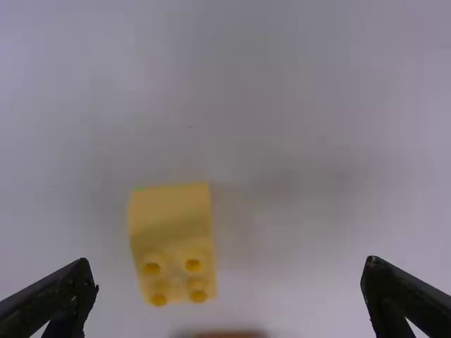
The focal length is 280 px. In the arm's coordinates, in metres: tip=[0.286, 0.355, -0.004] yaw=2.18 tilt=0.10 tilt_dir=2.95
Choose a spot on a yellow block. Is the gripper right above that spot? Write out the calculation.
Yellow block: pixel (170, 240)
Where the gripper would land: (223, 224)
Offset right in the image ≈ -0.020 m
Offset up in the image ≈ 0.009 m (measured parallel to the ground, though from here the point appears below the landing spot)
Image right, in the arm's axes = (cos(yaw), sin(yaw)) = (cos(2.18), sin(2.18)) = (-0.572, 0.820)
Image up, in the arm's axes = (-sin(yaw), cos(yaw)) = (-0.820, -0.572)
Move = offset right × image right + offset up × image up = -0.020 × (-0.572, 0.820) + 0.009 × (-0.820, -0.572) = (0.004, -0.022) m
Goal = tip + move = (0.286, 0.355) + (0.004, -0.022) = (0.290, 0.333) m
Length of the move = √(0.004² + (-0.022)²) = 0.022 m
Lined up (within 0.02 m)? 0.022 ≥ 0.02, so no
